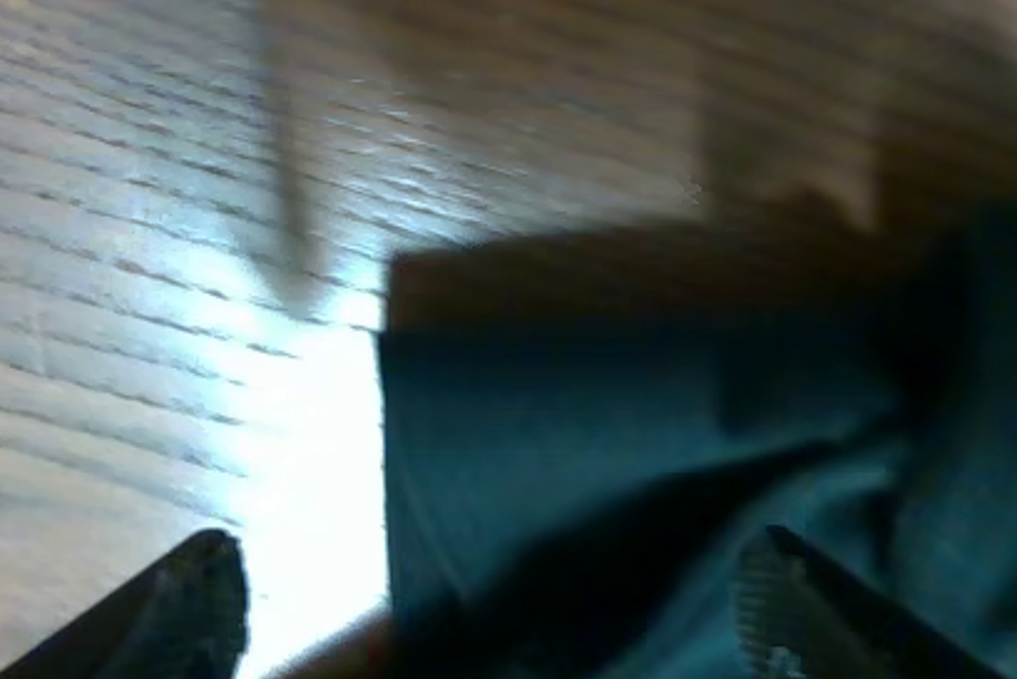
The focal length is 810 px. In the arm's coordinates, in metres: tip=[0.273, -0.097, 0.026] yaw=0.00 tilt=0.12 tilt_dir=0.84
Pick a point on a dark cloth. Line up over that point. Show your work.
Dark cloth: pixel (998, 429)
Spot straight below the gripper: (475, 452)
Error right in the image ≈ 0.063 m
Error up in the image ≈ 0.014 m
Image right, in the arm's axes = (cos(yaw), sin(yaw)) = (cos(0.00), sin(0.00)) = (1.000, 0.000)
Image up, in the arm's axes = (-sin(yaw), cos(yaw)) = (0.000, 1.000)
Move = error right × image right + error up × image up = 0.063 × (1.000, 0.000) + 0.014 × (0.000, 1.000) = (0.063, 0.014) m
New position = tip + move = (0.273, -0.097) + (0.063, 0.014) = (0.336, -0.083) m
Length of the move = √(0.063² + 0.014²) = 0.065 m
Lined up before moving (within 0.02 m)? 0.065 ≥ 0.02, so no
